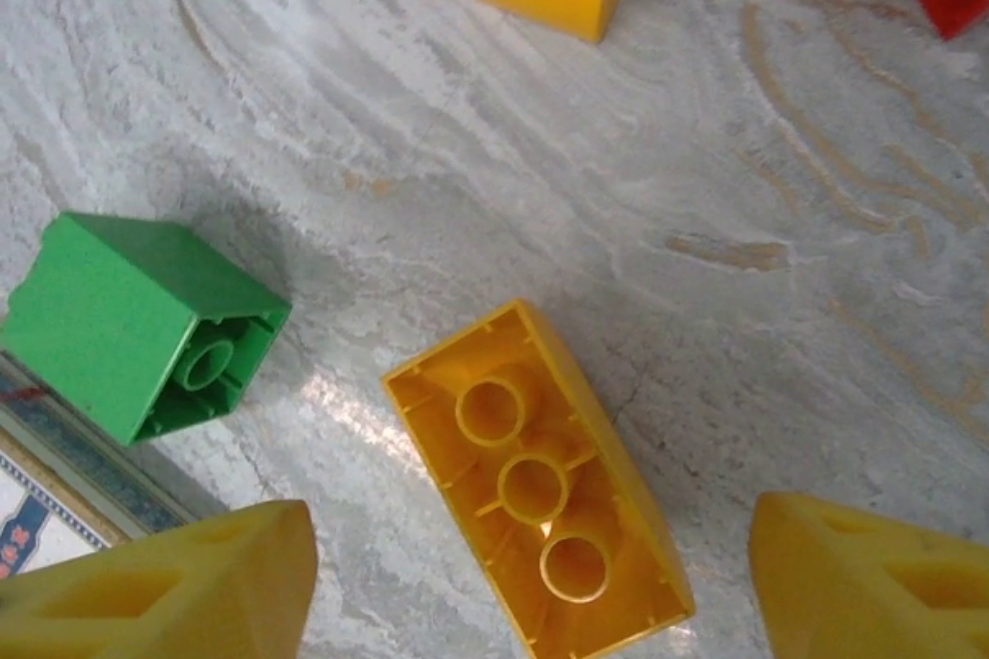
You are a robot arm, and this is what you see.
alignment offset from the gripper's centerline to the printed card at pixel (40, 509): Left 11 cm, down 4 cm
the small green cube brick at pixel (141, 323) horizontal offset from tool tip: Left 8 cm
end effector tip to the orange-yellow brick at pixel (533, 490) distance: 3 cm
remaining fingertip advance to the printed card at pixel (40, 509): 4 cm
